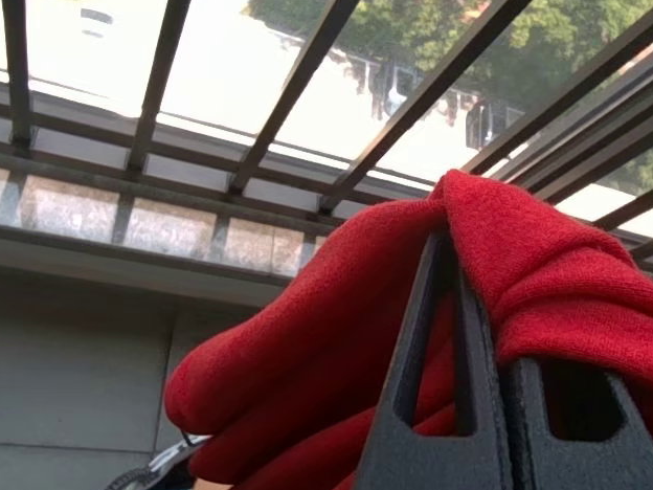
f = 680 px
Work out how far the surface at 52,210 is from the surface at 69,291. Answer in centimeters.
roughly 28.6 centimeters

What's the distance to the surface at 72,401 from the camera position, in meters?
roughly 1.183 meters

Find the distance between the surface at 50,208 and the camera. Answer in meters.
roughly 0.987 meters

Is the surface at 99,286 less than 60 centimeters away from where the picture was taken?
no

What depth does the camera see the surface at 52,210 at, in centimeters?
roughly 98.8 centimeters

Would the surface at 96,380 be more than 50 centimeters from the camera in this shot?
yes

